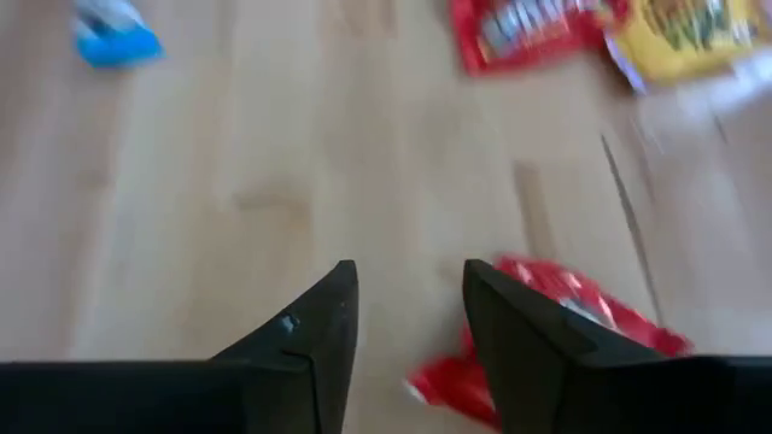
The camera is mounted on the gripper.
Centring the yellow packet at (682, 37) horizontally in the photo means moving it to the left.
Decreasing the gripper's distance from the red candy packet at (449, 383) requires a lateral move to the right.
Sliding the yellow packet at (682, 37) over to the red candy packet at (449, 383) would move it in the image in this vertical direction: down.
